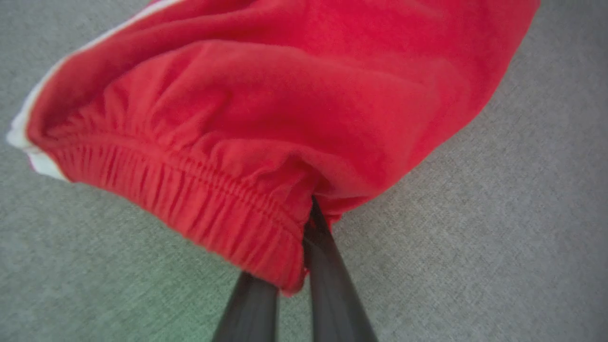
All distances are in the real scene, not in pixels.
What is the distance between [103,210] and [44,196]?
0.095 ft

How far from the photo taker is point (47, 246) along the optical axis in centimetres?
9.3

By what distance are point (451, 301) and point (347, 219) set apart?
68 millimetres

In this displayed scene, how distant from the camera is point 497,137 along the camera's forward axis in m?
0.14

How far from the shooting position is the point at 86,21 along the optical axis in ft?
0.41

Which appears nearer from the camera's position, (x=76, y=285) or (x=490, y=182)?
(x=76, y=285)

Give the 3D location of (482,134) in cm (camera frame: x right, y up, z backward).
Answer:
(10.7, 1.9, -13.4)

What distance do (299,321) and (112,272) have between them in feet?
0.27

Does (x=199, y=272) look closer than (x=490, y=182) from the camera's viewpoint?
Yes

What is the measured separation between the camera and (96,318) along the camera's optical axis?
88 millimetres

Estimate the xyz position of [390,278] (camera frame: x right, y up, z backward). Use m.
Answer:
(0.042, -0.053, -0.108)

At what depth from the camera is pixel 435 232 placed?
0.382 ft

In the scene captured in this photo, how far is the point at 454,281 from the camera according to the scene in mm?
114

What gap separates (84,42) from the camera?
12.1 centimetres

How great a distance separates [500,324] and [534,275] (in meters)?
0.04

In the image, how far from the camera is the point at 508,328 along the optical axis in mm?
118

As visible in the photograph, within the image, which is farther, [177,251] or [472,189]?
[472,189]

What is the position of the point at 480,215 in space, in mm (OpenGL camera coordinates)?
(97, -27, -123)

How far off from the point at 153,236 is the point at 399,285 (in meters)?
0.11

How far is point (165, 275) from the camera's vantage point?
95mm

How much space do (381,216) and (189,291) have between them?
9.2cm
